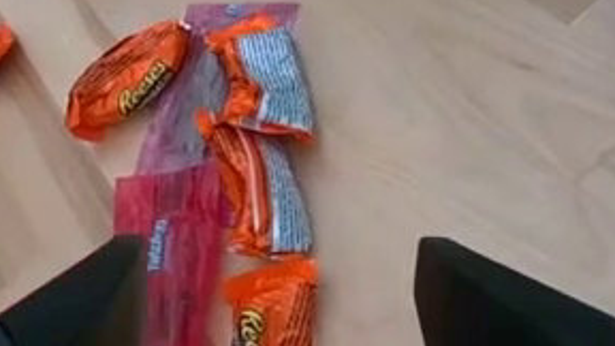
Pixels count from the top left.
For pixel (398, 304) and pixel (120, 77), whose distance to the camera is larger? Pixel (120, 77)
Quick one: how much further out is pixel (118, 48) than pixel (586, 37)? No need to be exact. Around 6 cm
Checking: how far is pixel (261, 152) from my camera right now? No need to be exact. Around 28 cm
